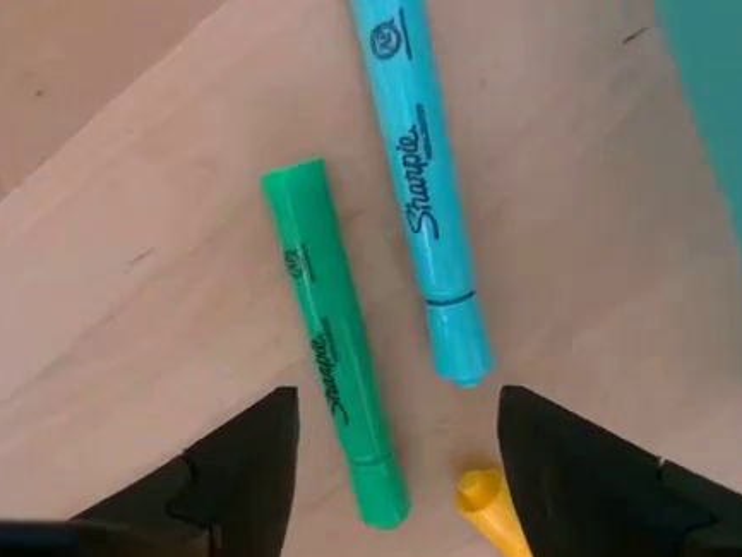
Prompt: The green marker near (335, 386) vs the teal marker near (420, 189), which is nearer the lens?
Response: teal marker

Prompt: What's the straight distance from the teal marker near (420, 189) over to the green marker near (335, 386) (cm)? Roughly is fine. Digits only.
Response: 7

